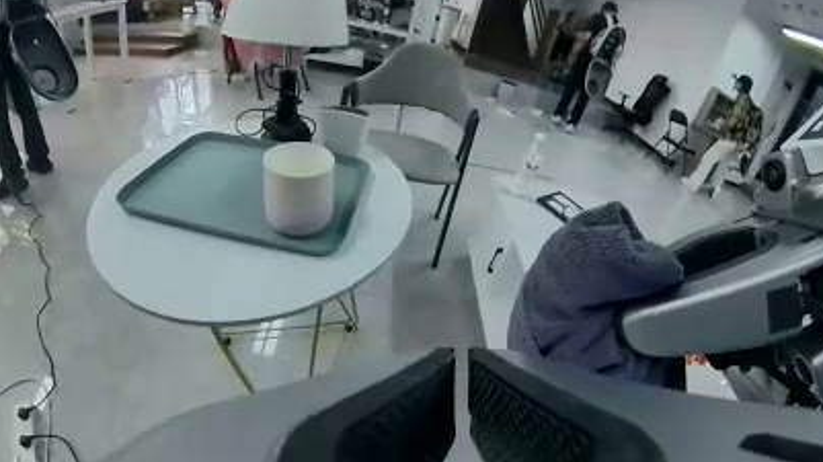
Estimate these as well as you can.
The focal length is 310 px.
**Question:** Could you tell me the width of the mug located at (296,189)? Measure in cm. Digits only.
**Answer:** 8.1

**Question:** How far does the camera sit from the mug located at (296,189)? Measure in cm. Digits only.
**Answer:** 32.5

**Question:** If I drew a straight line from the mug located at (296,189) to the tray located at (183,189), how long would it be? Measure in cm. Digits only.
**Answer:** 21.8

